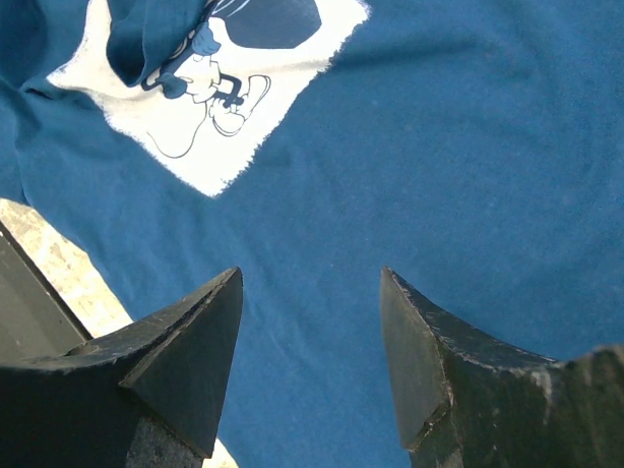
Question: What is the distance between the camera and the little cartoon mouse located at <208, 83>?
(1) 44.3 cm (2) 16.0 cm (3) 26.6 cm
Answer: 3

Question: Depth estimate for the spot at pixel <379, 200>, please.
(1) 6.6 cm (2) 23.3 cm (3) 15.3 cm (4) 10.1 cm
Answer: 2

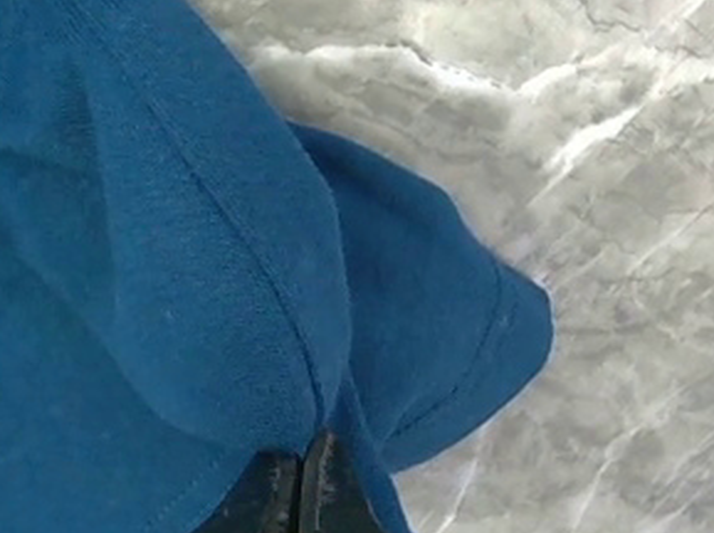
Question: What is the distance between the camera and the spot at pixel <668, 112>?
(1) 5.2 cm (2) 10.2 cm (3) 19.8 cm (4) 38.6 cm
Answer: 3

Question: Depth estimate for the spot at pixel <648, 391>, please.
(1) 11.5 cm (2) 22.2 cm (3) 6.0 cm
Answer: 2

